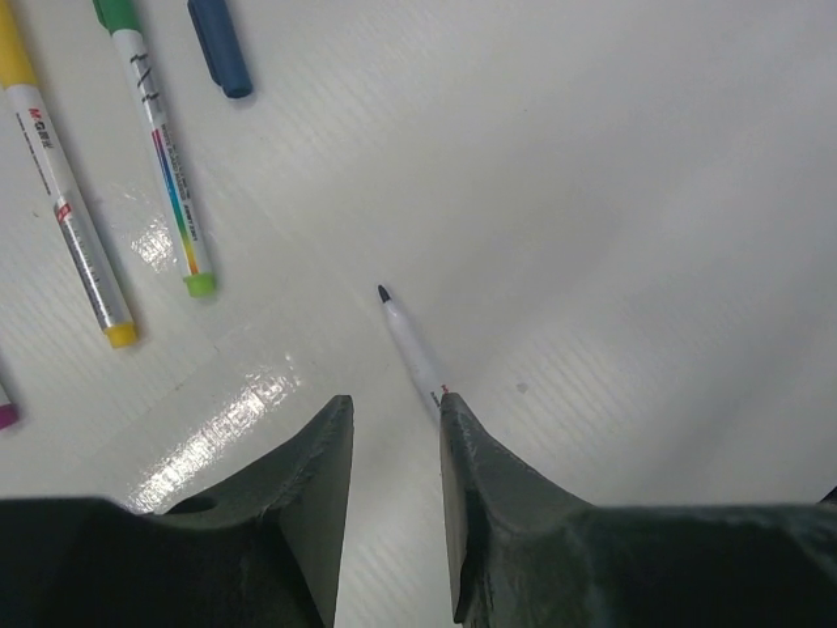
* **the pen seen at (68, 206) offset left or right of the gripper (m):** left 0.121
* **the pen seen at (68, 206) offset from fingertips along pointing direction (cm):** 7.2
